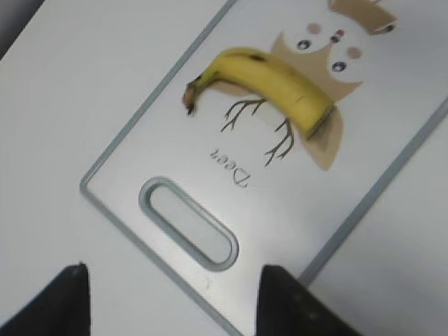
**Question:** Which direction in the camera image, left or right, would you advise sending the gripper so it ends up nearer the banana at 252,69?
A. left
B. right
**Answer:** B. right

**Question:** Which side of the banana at 252,69 do I put my fingers on to slide it closer to the gripper, right or left, in the camera view?
A. right
B. left
**Answer:** A. right

